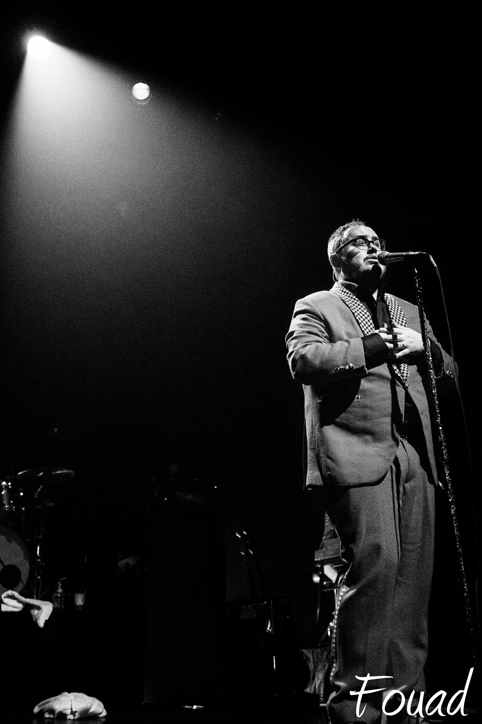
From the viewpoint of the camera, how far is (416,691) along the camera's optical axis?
69.9 inches

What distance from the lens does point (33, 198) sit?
14.5ft

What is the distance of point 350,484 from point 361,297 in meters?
0.71

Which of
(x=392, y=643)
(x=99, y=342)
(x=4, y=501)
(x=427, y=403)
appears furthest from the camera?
(x=99, y=342)

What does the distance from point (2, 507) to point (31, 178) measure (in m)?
2.23

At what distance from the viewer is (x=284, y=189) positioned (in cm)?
427

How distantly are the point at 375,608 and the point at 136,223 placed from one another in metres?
3.52

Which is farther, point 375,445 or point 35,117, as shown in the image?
point 35,117

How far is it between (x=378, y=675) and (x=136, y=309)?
12.1 feet

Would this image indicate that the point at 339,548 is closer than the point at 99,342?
Yes

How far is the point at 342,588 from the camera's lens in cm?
187

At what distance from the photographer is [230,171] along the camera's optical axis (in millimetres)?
4438

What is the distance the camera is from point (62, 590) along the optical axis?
396 cm

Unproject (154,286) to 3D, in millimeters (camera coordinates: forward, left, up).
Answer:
(4871, 655, 566)

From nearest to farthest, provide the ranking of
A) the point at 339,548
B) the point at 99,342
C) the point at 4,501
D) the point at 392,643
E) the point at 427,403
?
1. the point at 392,643
2. the point at 427,403
3. the point at 339,548
4. the point at 4,501
5. the point at 99,342

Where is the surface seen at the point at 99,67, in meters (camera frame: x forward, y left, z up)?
(4.20, 0.92, 1.91)

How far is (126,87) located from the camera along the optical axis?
14.0 feet

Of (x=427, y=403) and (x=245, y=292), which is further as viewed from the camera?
(x=245, y=292)

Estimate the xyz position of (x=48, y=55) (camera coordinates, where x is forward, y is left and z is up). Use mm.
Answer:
(4109, 1225, 1948)

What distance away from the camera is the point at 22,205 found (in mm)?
4449

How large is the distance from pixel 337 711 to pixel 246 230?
11.0 feet

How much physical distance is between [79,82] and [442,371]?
130 inches

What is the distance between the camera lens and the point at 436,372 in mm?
2111
